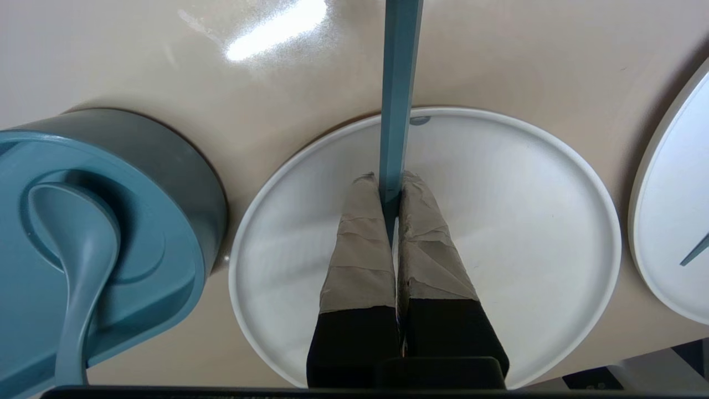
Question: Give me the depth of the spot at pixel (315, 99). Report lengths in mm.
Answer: 184 mm

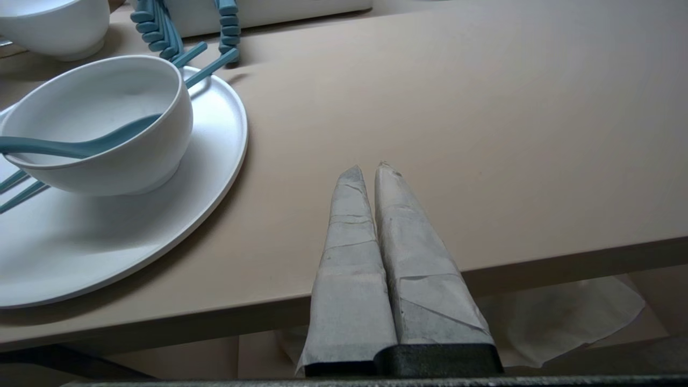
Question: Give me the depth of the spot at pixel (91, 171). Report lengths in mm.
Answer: 193 mm

